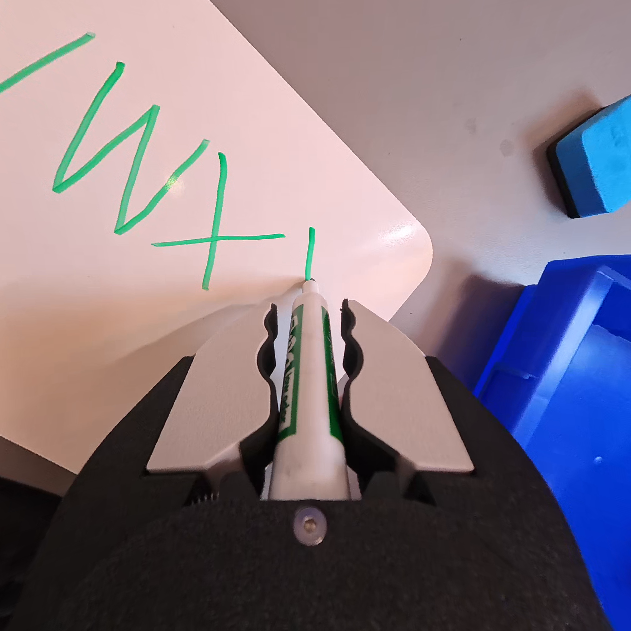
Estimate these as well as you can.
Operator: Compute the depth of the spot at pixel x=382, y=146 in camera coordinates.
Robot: I'd estimate 16.1 cm.
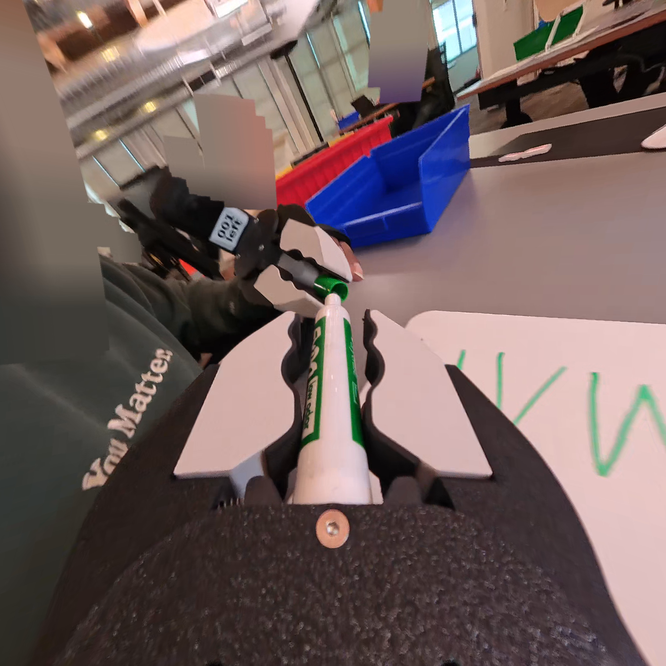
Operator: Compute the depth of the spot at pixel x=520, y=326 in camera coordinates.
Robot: I'd estimate 22.1 cm.
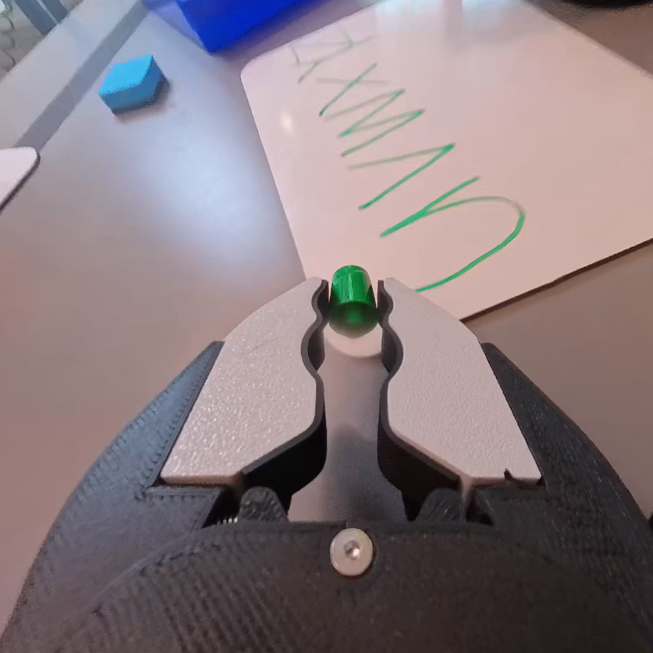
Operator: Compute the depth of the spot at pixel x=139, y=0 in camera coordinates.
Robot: I'd estimate 51.5 cm.
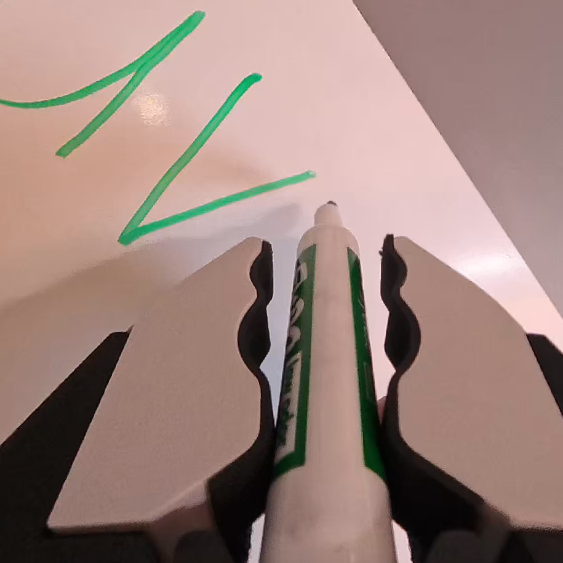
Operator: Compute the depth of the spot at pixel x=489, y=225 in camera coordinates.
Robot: I'd estimate 18.0 cm.
